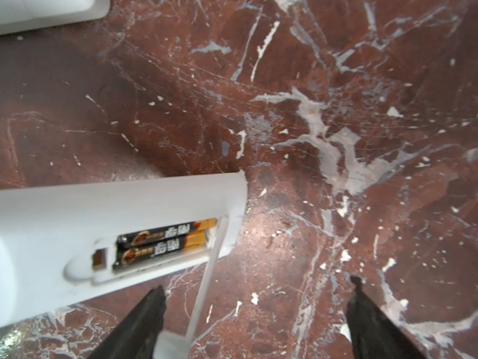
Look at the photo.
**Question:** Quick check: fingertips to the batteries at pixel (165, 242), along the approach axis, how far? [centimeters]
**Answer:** 2.2 centimeters

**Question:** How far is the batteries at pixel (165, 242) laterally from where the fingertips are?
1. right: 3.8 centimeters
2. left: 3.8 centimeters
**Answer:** 2.

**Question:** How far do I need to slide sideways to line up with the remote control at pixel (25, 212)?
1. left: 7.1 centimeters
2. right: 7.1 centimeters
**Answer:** 1.

